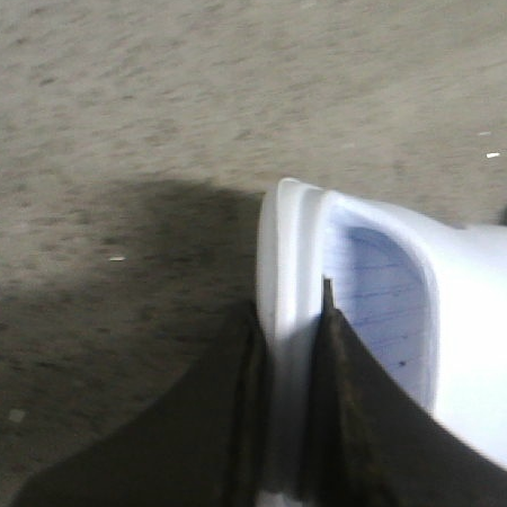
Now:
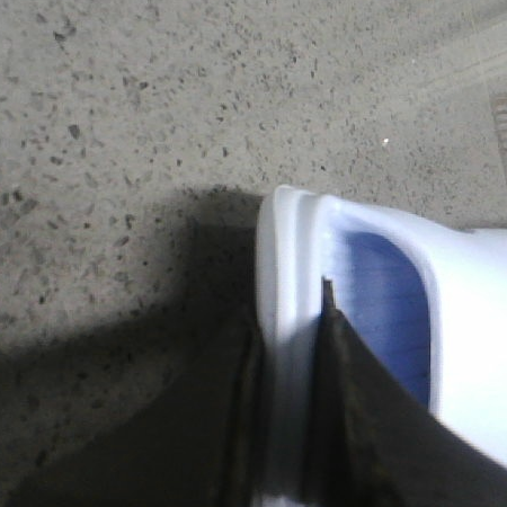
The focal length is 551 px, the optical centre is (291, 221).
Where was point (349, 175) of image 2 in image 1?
hidden
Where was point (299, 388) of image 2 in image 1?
moved
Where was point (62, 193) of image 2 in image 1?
hidden
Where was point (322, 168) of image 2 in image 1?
hidden
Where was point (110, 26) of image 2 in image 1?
hidden
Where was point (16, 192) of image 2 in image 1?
hidden
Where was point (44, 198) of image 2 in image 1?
hidden
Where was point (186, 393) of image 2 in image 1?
on the gripper
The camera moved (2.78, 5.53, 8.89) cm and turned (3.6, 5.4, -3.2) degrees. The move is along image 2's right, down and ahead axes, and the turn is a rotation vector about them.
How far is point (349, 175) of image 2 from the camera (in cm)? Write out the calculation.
Same point in image 1: hidden, so can't triangulate
Depth ≈ 21.5 cm
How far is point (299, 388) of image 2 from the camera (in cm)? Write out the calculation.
Same point in image 1: it moved, so can't triangulate
Depth ≈ 11.3 cm
